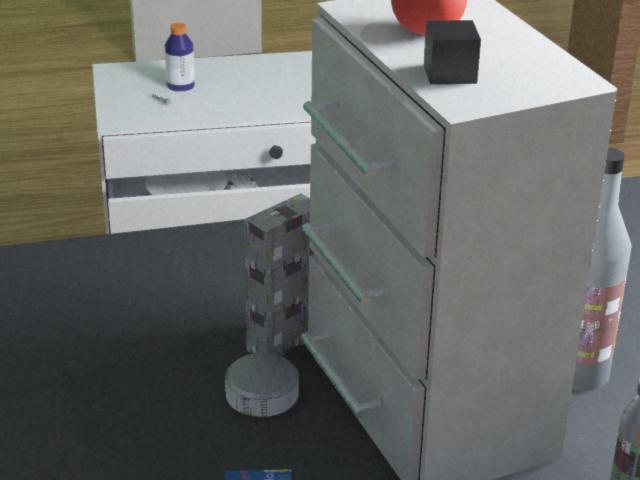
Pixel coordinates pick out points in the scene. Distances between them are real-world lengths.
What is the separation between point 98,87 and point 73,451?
53.00 inches

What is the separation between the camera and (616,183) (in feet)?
4.82

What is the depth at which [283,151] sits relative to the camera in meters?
2.63

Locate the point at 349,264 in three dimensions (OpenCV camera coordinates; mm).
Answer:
(32, 27, 1453)

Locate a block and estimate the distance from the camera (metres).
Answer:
(452, 52), 1.238 metres

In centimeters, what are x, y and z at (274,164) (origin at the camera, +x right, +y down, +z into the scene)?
(-9.0, -14.9, 263.8)

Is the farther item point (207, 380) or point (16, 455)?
point (207, 380)

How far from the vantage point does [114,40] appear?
4062 mm

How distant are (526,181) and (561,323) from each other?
0.19 m

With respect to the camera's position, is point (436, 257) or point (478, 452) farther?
point (478, 452)

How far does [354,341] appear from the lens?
4.882 ft

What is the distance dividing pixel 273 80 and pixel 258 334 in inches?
47.90

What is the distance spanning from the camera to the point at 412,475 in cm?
142.6

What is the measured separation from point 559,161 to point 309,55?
1.64 m

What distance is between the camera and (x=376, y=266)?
54.51 inches

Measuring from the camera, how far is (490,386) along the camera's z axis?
54.55 inches

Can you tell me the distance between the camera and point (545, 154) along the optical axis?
1.25m

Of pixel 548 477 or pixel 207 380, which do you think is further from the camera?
pixel 207 380
